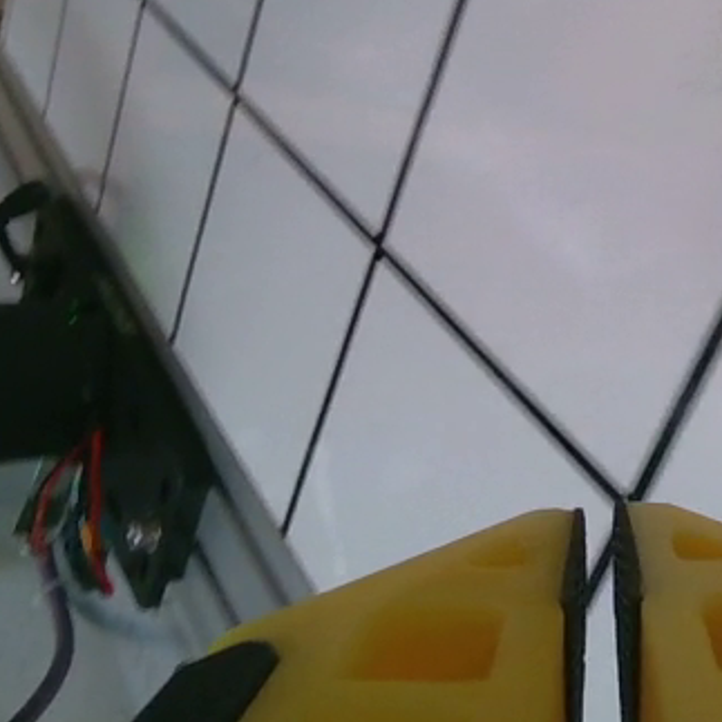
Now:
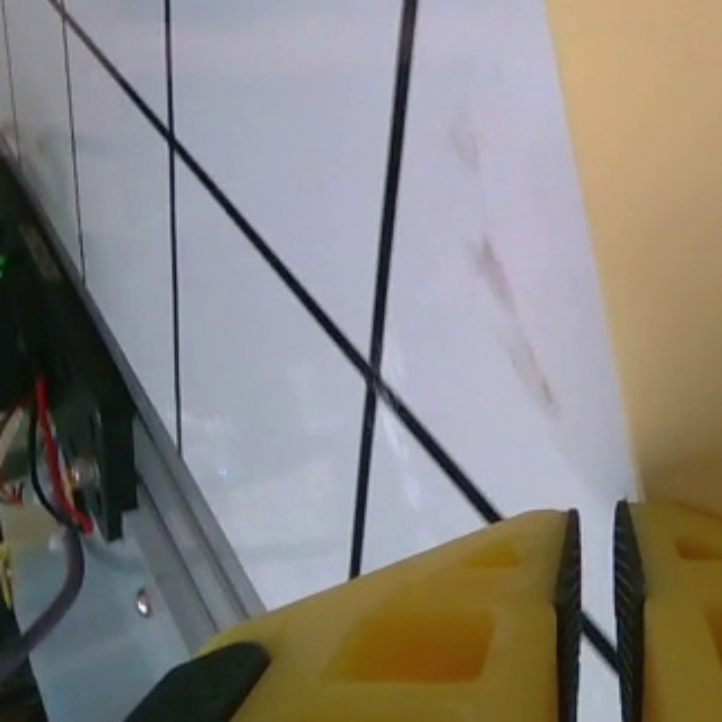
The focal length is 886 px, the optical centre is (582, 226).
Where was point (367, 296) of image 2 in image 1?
[642, 438]
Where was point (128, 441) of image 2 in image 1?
[196, 510]
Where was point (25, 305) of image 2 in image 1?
[94, 355]
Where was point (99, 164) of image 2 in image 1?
[245, 241]
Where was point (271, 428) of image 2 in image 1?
[453, 532]
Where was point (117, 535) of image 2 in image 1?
[153, 603]
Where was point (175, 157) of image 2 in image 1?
[380, 263]
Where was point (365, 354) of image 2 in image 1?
[623, 487]
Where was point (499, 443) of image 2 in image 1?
out of view
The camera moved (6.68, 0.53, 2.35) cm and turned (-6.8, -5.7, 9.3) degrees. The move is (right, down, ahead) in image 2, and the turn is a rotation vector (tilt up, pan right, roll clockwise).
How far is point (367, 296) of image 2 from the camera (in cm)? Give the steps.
Same point in image 1: (642, 438)
Lens distortion: small
Without the rotation = (642, 438) rotated by (6.8, 5.7, -9.3) degrees = (754, 312)
Parallax in x = 754 - 367 = 387 px
Pixels from centre = 754 - 582 = 172 px
Depth = (focal length × move right - pixels from centre × move ahead) / parallax = (886 × 6.68 - 172 × 2.35) / 387 = (5918.48 - 404.2) / 387 = 5514.28 / 387 = 14.2 cm
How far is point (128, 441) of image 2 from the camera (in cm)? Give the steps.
Same point in image 1: (196, 510)
Lens distortion: small
Without the rotation = (196, 510) rotated by (6.8, 5.7, -9.3) degrees = (346, 438)
Parallax in x = 346 - 128 = 218 px
Pixels from centre = 346 - 582 = -236 px
Depth = (focal length × move right - pixels from centre × move ahead) / parallax = (886 × 6.68 - (-236) × 2.35) / 218 = (5918.48 - (-554.6)) / 218 = 6473.08 / 218 = 29.7 cm
